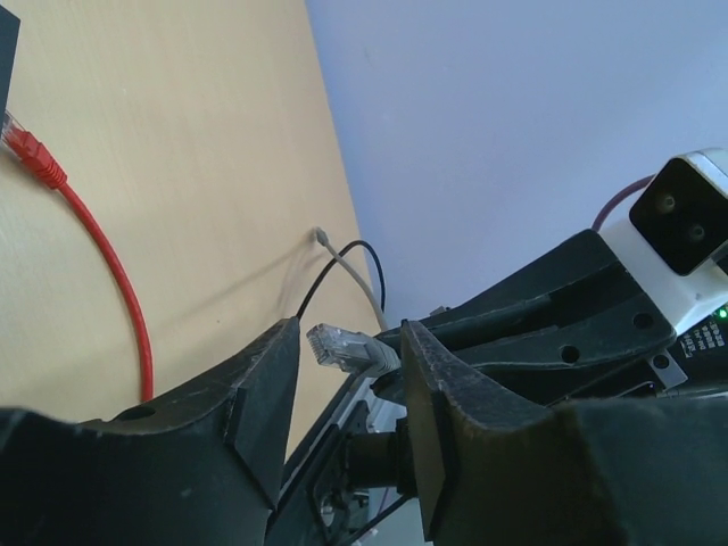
Prompt: Which has more distance from the camera: the surface at (79, 54) or the surface at (481, 279)? Reply in plain English.
Response: Of the surface at (481, 279) and the surface at (79, 54), the more remote from the camera is the surface at (481, 279).

Prompt: What's the z-distance of the surface at (609, 420) from the camera (m)? Reply in plain English.
Response: From the viewpoint of this photo, the surface at (609, 420) is 0.033 meters away.

Prompt: depth check: the surface at (367, 361) vs the surface at (243, 134), which is farther
Reply in plain English.
Response: Comparing the surface at (367, 361) with the surface at (243, 134), the object at greater depth is the surface at (243, 134).

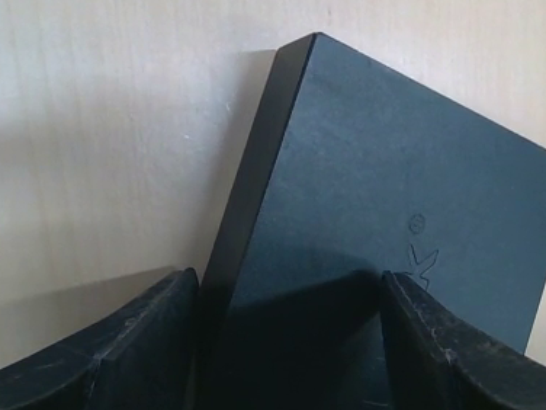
Prompt: Which has more distance from the camera: the surface at (170, 230) or the surface at (395, 308)? Reply in plain English.
Response: Of the surface at (395, 308) and the surface at (170, 230), the more remote from the camera is the surface at (170, 230).

Prompt: What's the z-distance of the surface at (479, 73) from the camera (m)? Reply in plain English.
Response: From the viewpoint of this photo, the surface at (479, 73) is 0.185 meters away.

Prompt: depth check: the surface at (76, 396) vs the surface at (385, 294), which is farther
Reply in plain English.
Response: Comparing the surface at (76, 396) with the surface at (385, 294), the object at greater depth is the surface at (385, 294).

